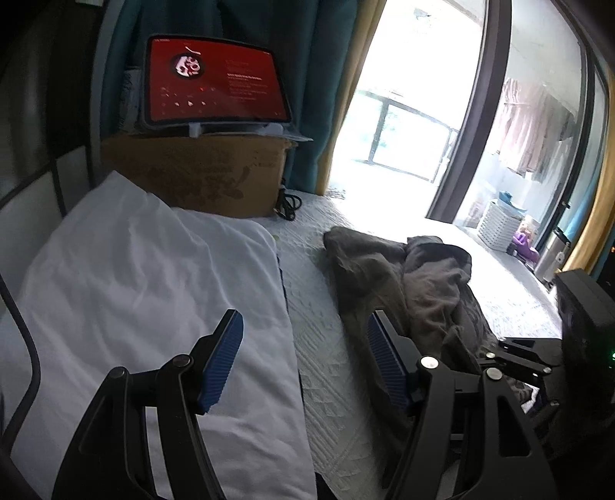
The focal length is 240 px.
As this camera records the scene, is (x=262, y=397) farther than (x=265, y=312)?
No

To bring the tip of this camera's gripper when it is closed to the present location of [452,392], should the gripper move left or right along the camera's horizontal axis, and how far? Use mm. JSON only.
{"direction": "right", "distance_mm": 46}

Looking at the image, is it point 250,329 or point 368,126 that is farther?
point 368,126

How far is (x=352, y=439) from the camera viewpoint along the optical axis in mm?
149

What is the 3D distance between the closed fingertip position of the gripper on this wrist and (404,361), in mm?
67

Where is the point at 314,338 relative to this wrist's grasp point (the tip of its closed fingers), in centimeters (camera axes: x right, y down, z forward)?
(1.0, 4.8, 9.5)

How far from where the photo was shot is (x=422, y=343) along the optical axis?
0.659 feet

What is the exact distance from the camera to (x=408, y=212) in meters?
0.577

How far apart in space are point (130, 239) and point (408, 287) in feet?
1.032

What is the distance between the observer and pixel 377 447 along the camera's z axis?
0.144 m

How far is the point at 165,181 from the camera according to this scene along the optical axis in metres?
0.264

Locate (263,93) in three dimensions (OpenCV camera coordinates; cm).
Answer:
(-6.7, -26.1, 31.4)

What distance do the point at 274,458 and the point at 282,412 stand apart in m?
0.035

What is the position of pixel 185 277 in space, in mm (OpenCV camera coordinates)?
(-108, 20, 193)

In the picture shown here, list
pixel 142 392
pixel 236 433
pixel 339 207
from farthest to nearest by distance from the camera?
pixel 339 207 > pixel 236 433 > pixel 142 392

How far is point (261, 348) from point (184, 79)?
0.340 meters

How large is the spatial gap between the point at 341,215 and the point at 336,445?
0.392 meters

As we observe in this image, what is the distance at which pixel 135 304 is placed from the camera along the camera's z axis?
14.1cm

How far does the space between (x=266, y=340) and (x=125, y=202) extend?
0.189 metres

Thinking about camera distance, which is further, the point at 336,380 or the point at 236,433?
the point at 336,380

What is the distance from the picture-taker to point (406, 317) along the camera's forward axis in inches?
9.45

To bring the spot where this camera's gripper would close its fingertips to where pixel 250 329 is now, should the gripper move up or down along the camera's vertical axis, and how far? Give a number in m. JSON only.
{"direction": "down", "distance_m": 0.027}

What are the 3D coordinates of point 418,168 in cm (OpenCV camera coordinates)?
(33.4, -25.6, 60.8)

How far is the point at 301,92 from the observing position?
0.339m

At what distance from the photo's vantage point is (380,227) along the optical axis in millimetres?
461

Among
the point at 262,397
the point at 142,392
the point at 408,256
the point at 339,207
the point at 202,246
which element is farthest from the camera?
the point at 339,207

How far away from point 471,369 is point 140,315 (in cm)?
26.5
